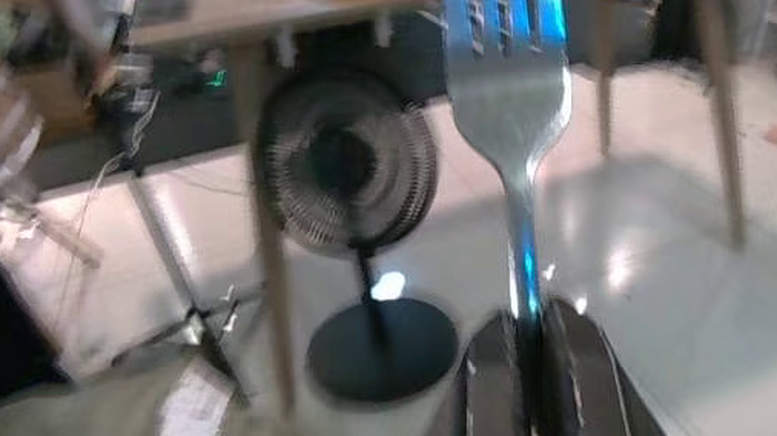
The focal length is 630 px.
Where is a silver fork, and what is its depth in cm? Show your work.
Location: (509, 89)
Edge pixels: (456, 125), (569, 114)
Span in pixels = sqrt((569 - 456)**2 + (125 - 114)**2) = 114 px
True span ~ 2.3 cm
Depth = focal length * true span / span in pixels = 630 * 2.3 / 114 = 12.7 cm
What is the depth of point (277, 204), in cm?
95.5
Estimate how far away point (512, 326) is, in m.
0.095
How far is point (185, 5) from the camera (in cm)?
92.2
